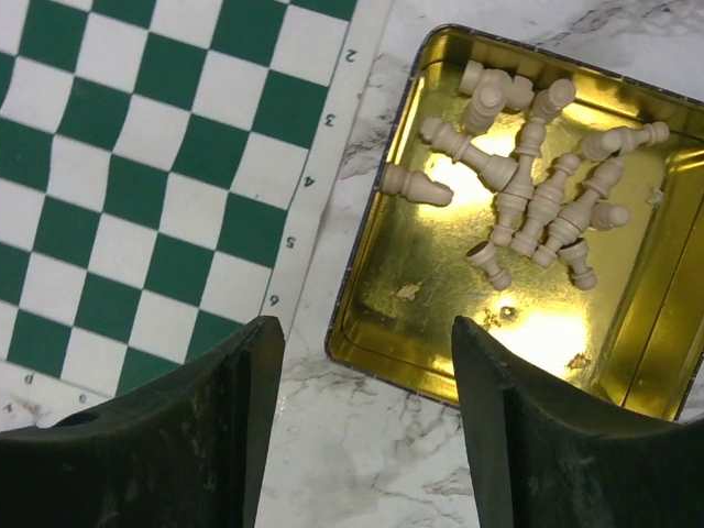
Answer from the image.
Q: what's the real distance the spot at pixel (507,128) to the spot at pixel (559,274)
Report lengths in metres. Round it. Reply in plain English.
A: 0.09m
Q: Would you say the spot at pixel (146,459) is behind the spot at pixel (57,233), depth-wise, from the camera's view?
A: No
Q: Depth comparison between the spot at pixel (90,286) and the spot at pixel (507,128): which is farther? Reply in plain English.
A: The spot at pixel (90,286) is further.
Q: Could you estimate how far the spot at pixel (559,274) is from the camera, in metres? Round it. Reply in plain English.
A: 0.26m, roughly.
